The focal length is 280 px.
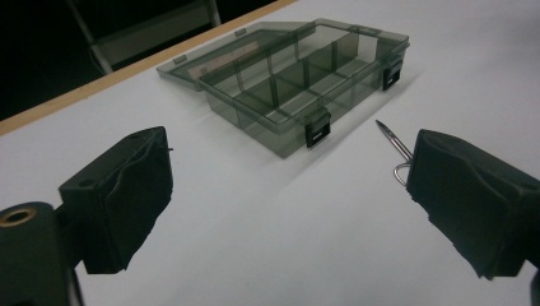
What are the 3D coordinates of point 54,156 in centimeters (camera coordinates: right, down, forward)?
(-23.4, 0.3, 29.7)

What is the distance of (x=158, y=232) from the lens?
8.19 inches

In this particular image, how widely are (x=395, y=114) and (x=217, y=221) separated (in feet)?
0.648

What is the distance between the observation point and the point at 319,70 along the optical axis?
0.324m

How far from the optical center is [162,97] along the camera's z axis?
0.360 meters

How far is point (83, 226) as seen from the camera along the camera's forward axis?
0.213 feet

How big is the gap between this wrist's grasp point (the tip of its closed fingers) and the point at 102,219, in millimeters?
70

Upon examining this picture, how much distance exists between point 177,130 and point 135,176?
23.9cm

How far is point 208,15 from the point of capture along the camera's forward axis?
1.894 metres

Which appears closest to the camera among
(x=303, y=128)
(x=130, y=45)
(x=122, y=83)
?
(x=303, y=128)

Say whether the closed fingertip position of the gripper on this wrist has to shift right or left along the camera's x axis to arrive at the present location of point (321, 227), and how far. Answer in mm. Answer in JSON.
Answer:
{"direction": "right", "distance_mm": 26}

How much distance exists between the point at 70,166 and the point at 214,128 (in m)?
0.151

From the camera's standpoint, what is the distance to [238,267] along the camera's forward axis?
18.1 cm

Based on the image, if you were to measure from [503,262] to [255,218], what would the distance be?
15.8cm

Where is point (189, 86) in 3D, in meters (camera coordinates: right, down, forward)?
(-0.103, -0.085, 0.350)

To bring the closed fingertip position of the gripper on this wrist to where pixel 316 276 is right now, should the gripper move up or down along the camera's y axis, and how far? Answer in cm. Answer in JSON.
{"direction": "down", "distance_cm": 7.4}

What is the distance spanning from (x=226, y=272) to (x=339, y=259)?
2.89 inches

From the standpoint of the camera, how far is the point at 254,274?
6.92 inches

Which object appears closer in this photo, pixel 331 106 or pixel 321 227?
pixel 321 227

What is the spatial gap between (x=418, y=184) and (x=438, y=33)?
15.59 inches

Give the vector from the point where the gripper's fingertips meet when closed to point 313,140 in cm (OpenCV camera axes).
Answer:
(3.0, -1.3, 13.9)

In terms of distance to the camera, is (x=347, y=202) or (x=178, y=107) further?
(x=178, y=107)

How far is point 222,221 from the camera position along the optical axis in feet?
0.684

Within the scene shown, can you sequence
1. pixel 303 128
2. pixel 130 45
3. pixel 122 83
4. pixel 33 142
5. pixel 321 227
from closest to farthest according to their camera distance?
pixel 321 227 < pixel 303 128 < pixel 33 142 < pixel 122 83 < pixel 130 45

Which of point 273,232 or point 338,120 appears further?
point 338,120

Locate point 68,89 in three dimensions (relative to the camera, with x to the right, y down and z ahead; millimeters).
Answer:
(-1055, -330, 1431)

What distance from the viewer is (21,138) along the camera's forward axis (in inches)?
13.08
